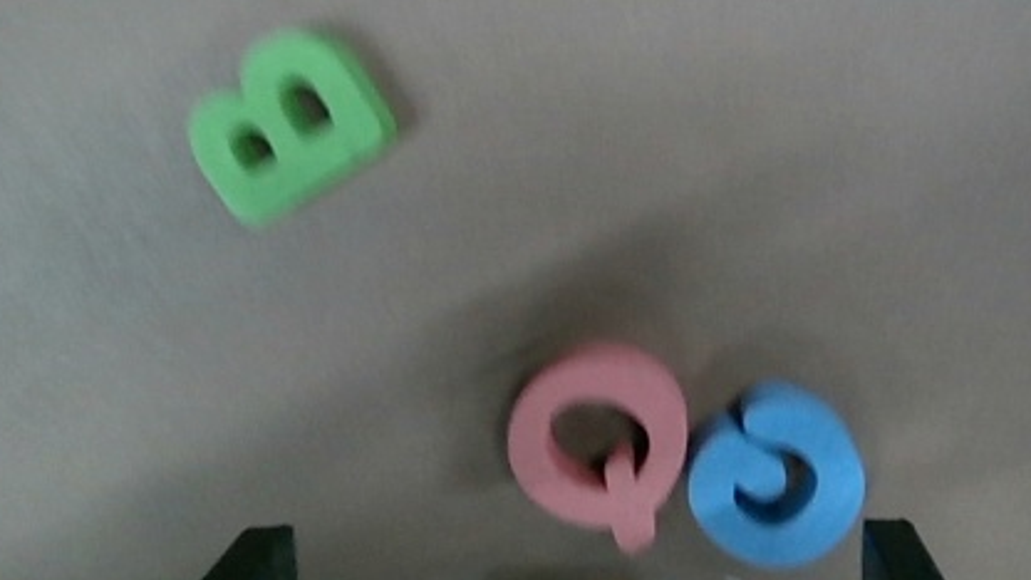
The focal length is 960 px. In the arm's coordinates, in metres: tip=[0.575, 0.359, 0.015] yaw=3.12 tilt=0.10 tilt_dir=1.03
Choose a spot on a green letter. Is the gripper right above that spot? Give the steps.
Green letter: pixel (308, 117)
Going straight down, the gripper lands at: (585, 508)
Offset right in the image: about -0.047 m
Offset up in the image: about 0.071 m
Image right, in the arm's axes = (cos(yaw), sin(yaw)) = (cos(3.12), sin(3.12)) = (-1.000, 0.022)
Image up, in the arm's axes = (-sin(yaw), cos(yaw)) = (-0.022, -1.000)
Move = offset right * image right + offset up * image up = -0.047 * (-1.000, 0.022) + 0.071 * (-0.022, -1.000) = (0.045, -0.072) m
Target = tip + move = (0.575, 0.359) + (0.045, -0.072) = (0.620, 0.287) m
Distance to move = sqrt(0.045^2 + (-0.072)^2) = 0.085 m
Lined up (within 0.02 m)? 0.085 >= 0.02, so no
